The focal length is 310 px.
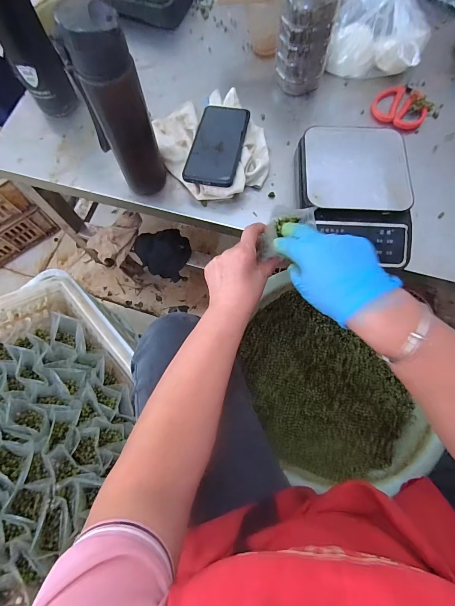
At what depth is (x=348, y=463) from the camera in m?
0.505

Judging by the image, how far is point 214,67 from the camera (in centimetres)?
58.8

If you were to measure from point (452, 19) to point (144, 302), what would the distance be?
92.7 cm

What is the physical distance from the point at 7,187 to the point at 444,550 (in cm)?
109.3

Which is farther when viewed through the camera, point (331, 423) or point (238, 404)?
point (331, 423)

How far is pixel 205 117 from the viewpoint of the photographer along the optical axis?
515 mm

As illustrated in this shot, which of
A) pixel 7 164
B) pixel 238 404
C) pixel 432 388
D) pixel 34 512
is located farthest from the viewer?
pixel 7 164

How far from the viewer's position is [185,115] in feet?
1.656

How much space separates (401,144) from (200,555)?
584mm

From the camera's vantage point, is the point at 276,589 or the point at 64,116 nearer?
the point at 276,589

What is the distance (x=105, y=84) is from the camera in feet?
1.118

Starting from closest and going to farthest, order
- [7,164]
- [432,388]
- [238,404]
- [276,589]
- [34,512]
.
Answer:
1. [276,589]
2. [432,388]
3. [238,404]
4. [34,512]
5. [7,164]

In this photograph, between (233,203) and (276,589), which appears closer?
(276,589)

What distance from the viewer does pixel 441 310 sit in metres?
0.871

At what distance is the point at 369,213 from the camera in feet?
1.377

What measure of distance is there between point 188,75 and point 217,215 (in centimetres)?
31.0

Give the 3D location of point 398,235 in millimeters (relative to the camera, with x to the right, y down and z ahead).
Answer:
(238, -95, 430)

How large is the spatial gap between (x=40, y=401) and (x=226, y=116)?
597 mm

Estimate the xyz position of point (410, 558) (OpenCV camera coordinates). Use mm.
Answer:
(203, 283, 341)

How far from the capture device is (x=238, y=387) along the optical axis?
0.420 m

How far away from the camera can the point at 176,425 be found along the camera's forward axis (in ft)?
0.980

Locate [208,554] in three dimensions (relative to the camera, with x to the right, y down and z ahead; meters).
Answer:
(-0.020, 0.271, 0.332)

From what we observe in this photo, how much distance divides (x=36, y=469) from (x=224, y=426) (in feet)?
1.106
